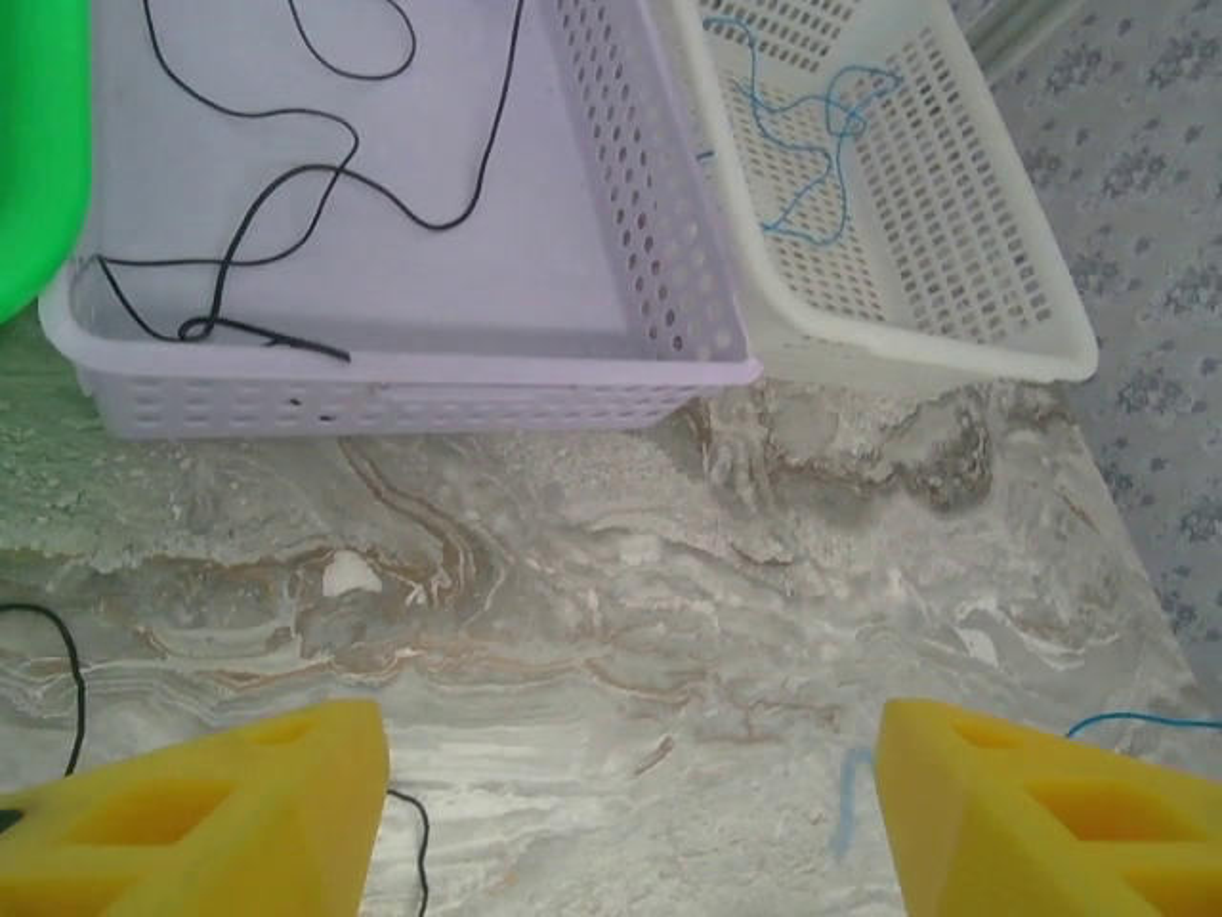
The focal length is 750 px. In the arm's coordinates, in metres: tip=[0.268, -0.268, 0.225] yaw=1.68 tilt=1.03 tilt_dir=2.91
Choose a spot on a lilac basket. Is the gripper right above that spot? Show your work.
Lilac basket: pixel (575, 310)
Going straight down, the gripper lands at: (329, 816)
Gap right in the picture ≈ 0.078 m
Gap up in the picture ≈ 0.242 m
Picture right, in the arm's axes = (cos(yaw), sin(yaw)) = (cos(1.68), sin(1.68)) = (-0.109, 0.994)
Picture up, in the arm's axes = (-sin(yaw), cos(yaw)) = (-0.994, -0.109)
Move = gap right * picture right + gap up * picture up = 0.078 * (-0.109, 0.994) + 0.242 * (-0.994, -0.109) = (-0.249, 0.051) m
Goal = tip + move = (0.268, -0.268) + (-0.249, 0.051) = (0.019, -0.217) m
Distance to move = sqrt((-0.249)^2 + 0.051^2) = 0.254 m
Lined up (within 0.02 m)? 0.254 >= 0.02, so no
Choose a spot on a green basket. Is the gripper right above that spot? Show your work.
Green basket: pixel (44, 33)
Going straight down, the gripper lands at: (329, 816)
Gap right in the picture ≈ -0.130 m
Gap up in the picture ≈ 0.191 m
Picture right, in the arm's axes = (cos(yaw), sin(yaw)) = (cos(1.68), sin(1.68)) = (-0.109, 0.994)
Picture up, in the arm's axes = (-sin(yaw), cos(yaw)) = (-0.994, -0.109)
Move = gap right * picture right + gap up * picture up = -0.130 * (-0.109, 0.994) + 0.191 * (-0.994, -0.109) = (-0.176, -0.150) m
Goal = tip + move = (0.268, -0.268) + (-0.176, -0.150) = (0.092, -0.418) m
Distance to move = sqrt((-0.176)^2 + (-0.150)^2) = 0.231 m
Lined up (within 0.02 m)? 0.231 >= 0.02, so no
